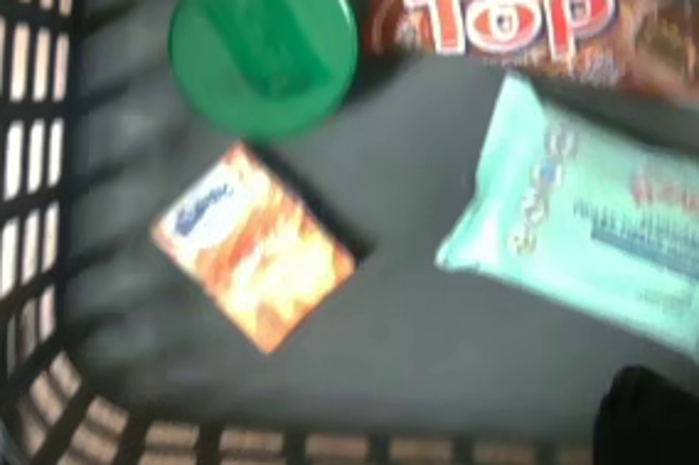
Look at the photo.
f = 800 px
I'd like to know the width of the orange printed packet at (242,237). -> 2.8in
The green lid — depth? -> 10.5in
